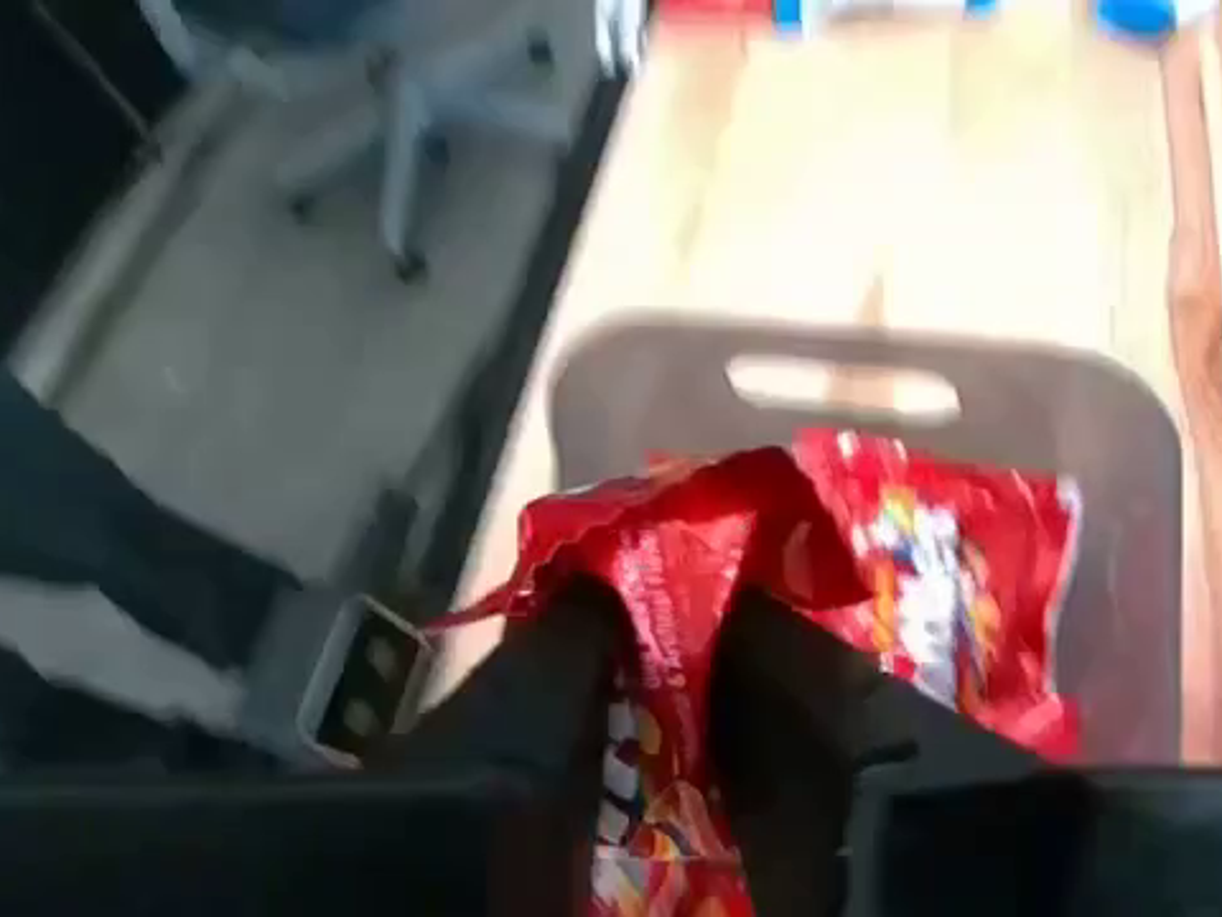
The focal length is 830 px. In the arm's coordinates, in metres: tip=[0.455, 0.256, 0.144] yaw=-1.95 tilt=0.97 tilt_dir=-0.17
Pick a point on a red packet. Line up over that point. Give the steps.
Red packet: at (673, 551)
Going straight down, the gripper lands at: (663, 599)
Error right in the image ≈ 0.004 m
Error up in the image ≈ -0.002 m
Image right, in the arm's axes = (cos(yaw), sin(yaw)) = (cos(-1.95), sin(-1.95)) = (-0.370, -0.929)
Image up, in the arm's axes = (-sin(yaw), cos(yaw)) = (0.929, -0.370)
Move = error right × image right + error up × image up = 0.004 × (-0.370, -0.929) + (-0.002) × (0.929, -0.370) = (-0.003, -0.003) m
New position = tip + move = (0.455, 0.256) + (-0.003, -0.003) = (0.452, 0.253) m
Distance to move = √((-0.003)² + (-0.003)²) = 0.004 m
Lined up before moving (within 0.02 m)? 0.004 < 0.02, so yes
